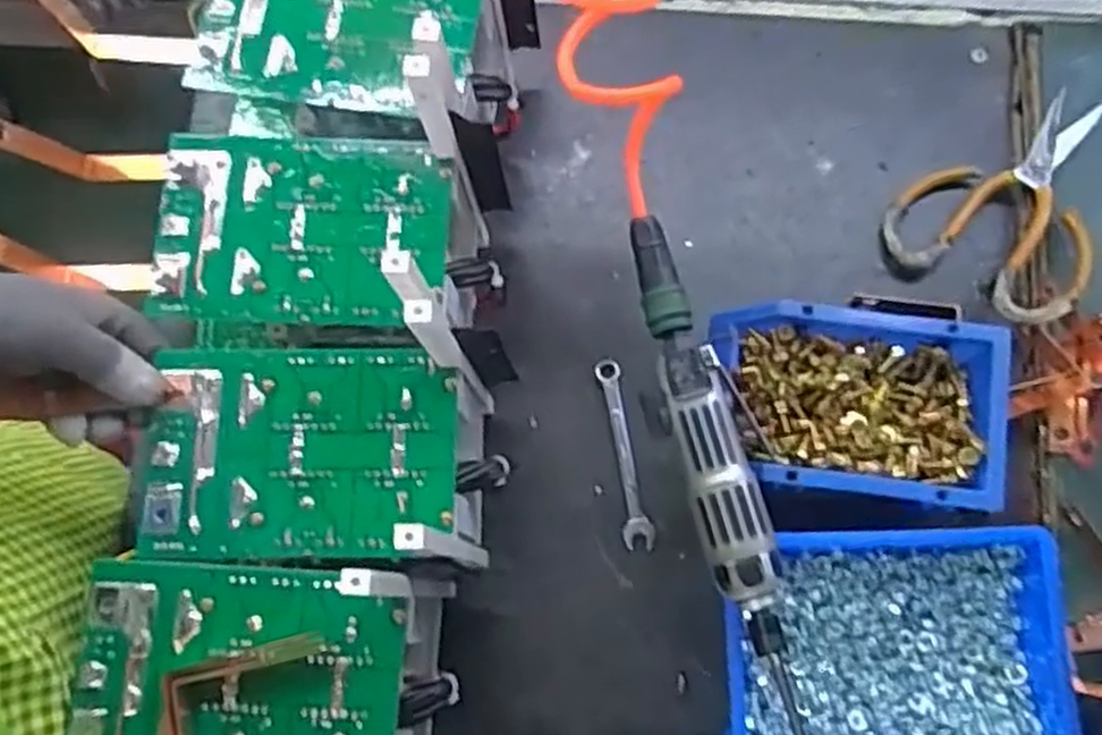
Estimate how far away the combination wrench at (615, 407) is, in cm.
59.7
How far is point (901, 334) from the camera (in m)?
0.531
